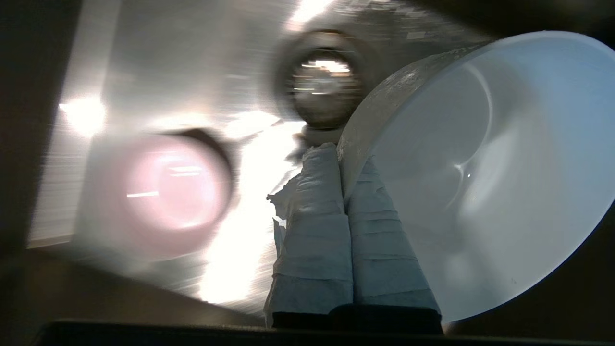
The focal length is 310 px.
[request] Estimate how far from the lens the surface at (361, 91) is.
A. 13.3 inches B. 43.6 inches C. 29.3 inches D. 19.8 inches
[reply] A
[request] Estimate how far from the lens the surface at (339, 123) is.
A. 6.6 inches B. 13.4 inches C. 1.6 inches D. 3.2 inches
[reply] B
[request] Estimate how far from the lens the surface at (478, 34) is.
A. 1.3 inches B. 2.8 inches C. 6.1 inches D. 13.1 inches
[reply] D
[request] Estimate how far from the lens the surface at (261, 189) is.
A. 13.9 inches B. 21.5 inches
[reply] A
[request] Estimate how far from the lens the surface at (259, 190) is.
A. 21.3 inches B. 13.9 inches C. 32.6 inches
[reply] B
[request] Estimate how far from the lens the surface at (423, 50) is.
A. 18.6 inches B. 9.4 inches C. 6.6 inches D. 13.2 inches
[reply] D
